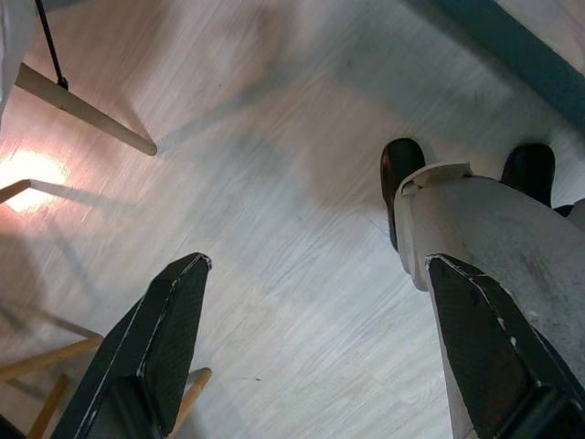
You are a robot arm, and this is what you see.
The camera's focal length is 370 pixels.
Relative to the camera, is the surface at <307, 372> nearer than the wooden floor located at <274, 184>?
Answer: No.
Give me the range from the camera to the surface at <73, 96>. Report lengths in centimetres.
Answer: 43.6 cm.
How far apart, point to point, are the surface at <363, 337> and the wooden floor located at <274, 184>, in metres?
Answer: 0.329 m.
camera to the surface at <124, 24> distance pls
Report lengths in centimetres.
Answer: 60.9 cm.
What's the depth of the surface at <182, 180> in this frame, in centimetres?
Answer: 65.6 cm.
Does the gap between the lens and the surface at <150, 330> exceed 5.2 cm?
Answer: Yes.
